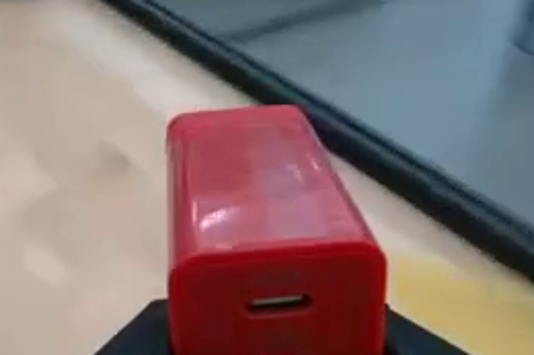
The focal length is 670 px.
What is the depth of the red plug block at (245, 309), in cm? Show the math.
Real size ≈ 2.7 cm
Edge pixels: (169, 310), (382, 308)
Size in the image = √((382 - 169)² + (310 - 308)²) = 213 px
Depth = focal length × real size / size in the image = 670 × 2.7 / 213 = 8.5 cm
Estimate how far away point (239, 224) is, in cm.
8.6
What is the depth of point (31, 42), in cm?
52.8
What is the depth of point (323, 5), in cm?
277.8
